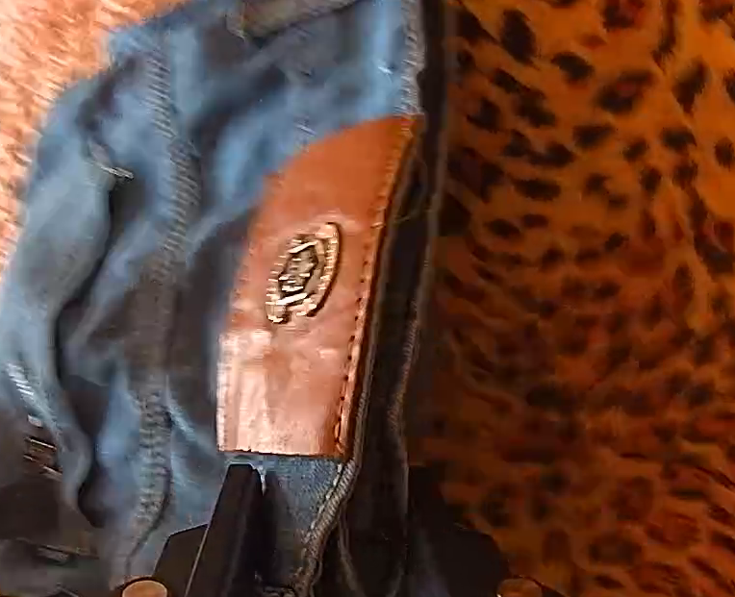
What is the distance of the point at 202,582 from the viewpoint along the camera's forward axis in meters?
0.08

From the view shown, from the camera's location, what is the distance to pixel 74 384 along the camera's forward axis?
0.612ft

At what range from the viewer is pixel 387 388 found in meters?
0.10

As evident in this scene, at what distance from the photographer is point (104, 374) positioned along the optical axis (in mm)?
179

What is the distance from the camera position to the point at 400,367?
10.0 cm

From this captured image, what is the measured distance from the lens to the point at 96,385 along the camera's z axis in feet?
0.59
